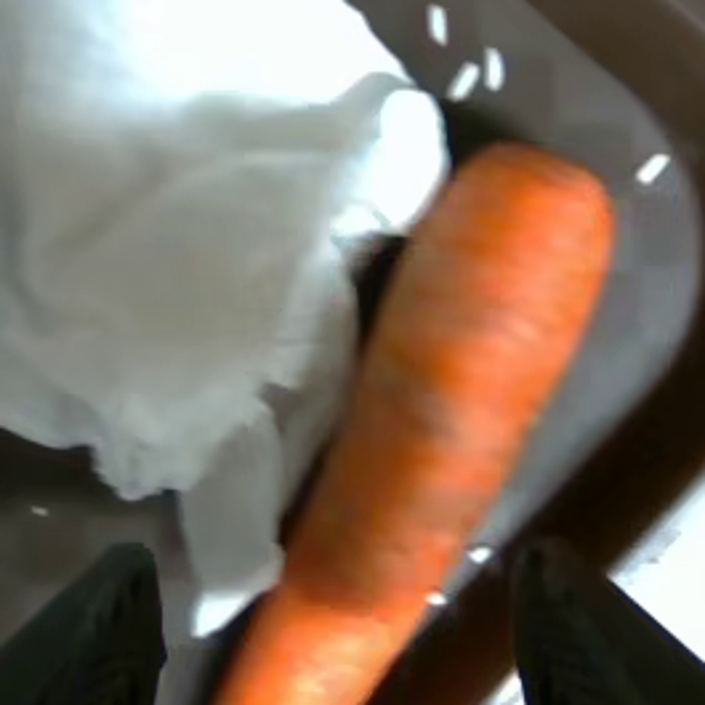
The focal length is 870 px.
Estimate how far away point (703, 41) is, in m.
0.131
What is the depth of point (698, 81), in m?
0.135
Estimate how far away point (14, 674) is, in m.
0.064
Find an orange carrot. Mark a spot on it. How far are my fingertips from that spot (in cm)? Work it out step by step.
Where the fingertips would meet: at (327, 584), depth: about 9.5 cm
Orange carrot: at (504, 262), depth: about 12.2 cm
Forward = object depth - fingertip depth = 12.2 - 9.5 = 2.7 cm
Right of the fingertips: about 2.5 cm
Down from the fingertips: about -3.6 cm
Distance = sqrt(forward^2 + right^2 + down^2) = sqrt(2.7^2 + 2.5^2 + (-3.6)^2) = 5.1 cm
